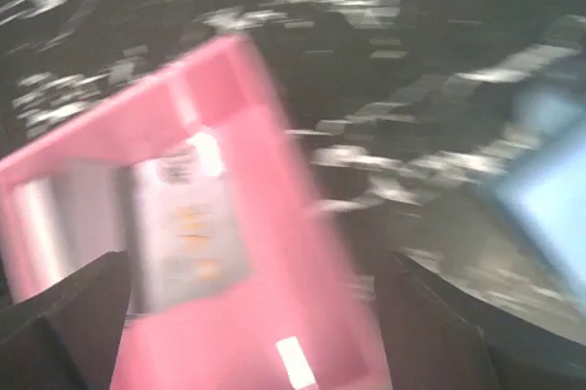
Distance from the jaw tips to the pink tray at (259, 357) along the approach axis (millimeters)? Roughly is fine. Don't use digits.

Forty millimetres

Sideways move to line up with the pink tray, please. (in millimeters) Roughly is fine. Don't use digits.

Nine millimetres right

